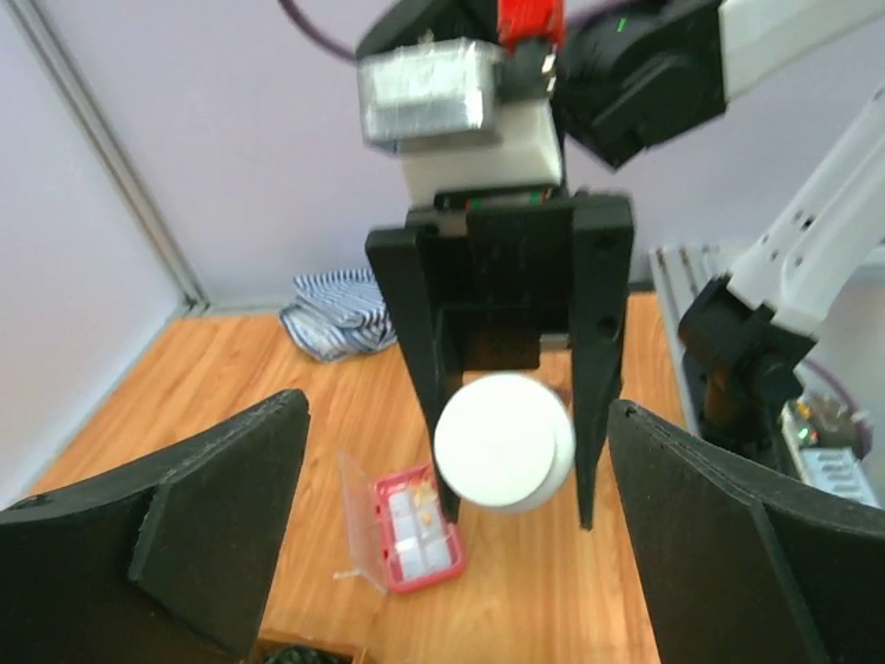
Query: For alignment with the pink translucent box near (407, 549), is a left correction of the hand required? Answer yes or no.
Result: yes
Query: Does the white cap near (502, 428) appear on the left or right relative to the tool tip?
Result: right
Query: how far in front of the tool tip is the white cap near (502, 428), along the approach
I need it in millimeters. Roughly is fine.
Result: 7 millimeters
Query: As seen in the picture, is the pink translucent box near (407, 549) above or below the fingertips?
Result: below
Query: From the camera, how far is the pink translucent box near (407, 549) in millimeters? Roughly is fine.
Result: 460 millimeters
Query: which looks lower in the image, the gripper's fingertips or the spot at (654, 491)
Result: the spot at (654, 491)
